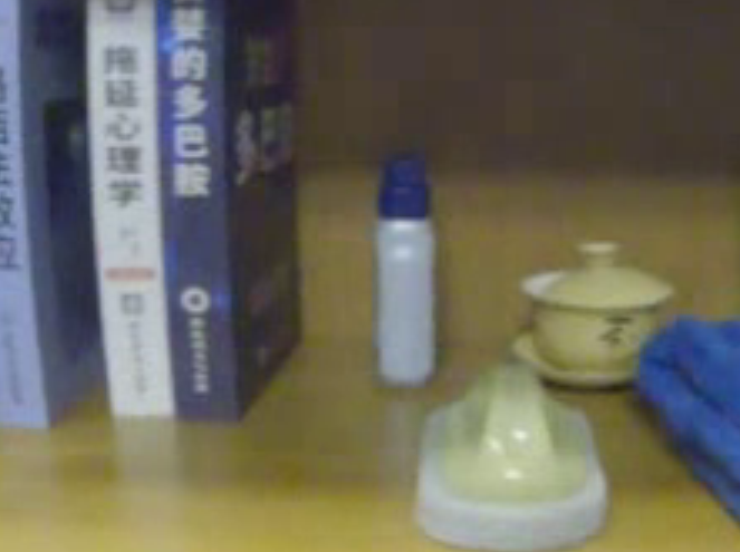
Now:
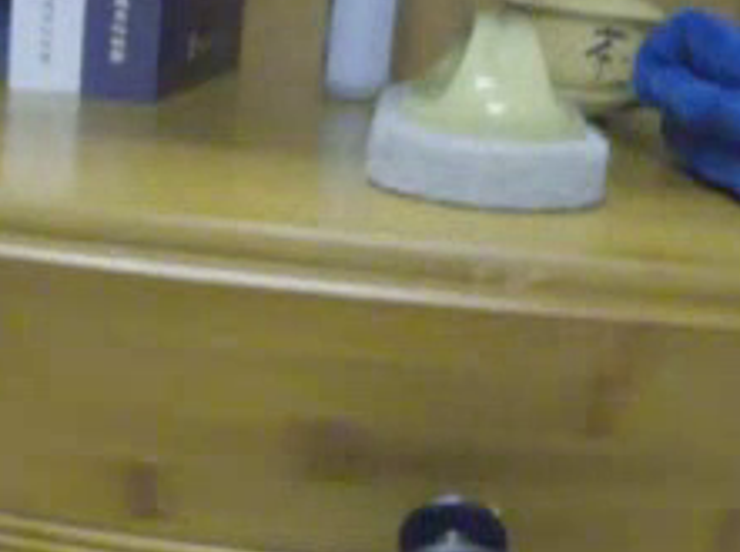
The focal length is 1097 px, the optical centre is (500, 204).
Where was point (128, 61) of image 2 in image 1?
[212, 391]
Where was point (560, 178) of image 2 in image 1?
[566, 526]
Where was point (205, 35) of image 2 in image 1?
[271, 341]
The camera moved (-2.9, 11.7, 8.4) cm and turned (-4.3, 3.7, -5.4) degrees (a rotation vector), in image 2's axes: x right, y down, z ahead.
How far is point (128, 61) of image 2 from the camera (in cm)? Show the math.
Match in image 1: (212, 391)
Lens distortion: too large to triangulate
Depth ≈ 44.1 cm
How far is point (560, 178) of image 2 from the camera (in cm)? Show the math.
Match in image 1: (566, 526)
Lens distortion: too large to triangulate
Depth ≈ 32.3 cm
